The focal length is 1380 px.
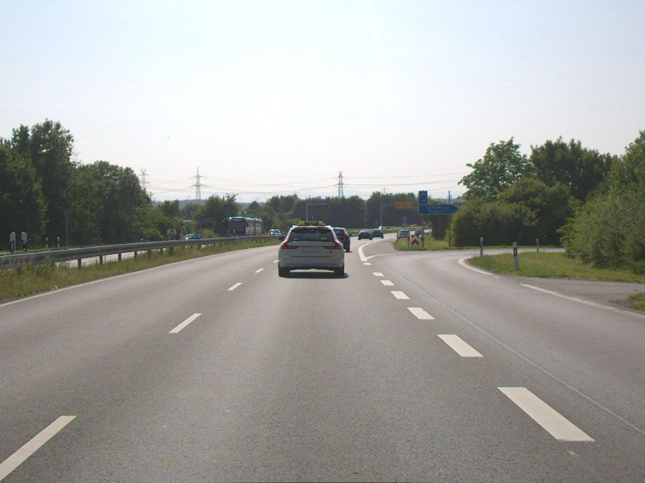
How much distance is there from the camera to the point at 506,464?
883 cm

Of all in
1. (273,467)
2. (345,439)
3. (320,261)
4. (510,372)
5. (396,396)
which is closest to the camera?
(273,467)

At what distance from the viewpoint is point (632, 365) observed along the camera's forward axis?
15.0 m

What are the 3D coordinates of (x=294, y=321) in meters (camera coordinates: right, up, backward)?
(-0.44, -1.22, -21.11)

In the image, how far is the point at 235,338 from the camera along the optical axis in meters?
17.9

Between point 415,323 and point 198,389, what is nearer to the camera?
point 198,389

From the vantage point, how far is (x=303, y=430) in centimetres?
1012

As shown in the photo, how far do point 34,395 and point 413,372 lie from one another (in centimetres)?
404

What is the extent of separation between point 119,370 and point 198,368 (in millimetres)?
809

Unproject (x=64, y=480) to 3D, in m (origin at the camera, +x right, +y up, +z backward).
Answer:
(-1.52, -1.40, -8.11)

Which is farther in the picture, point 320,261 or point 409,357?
point 320,261

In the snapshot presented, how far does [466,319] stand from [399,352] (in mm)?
5726

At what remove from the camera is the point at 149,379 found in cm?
1320

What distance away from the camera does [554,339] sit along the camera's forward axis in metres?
18.2

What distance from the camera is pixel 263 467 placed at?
28.1ft

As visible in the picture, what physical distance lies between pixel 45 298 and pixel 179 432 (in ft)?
56.0

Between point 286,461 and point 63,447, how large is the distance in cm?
158

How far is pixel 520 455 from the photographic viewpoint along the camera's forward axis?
8994mm

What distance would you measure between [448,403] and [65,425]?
334cm

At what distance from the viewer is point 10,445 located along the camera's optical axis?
948cm

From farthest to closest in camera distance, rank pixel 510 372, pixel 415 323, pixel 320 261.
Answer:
pixel 320 261, pixel 415 323, pixel 510 372

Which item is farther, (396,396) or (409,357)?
(409,357)

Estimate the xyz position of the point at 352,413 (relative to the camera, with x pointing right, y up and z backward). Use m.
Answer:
(0.24, -1.36, -10.96)
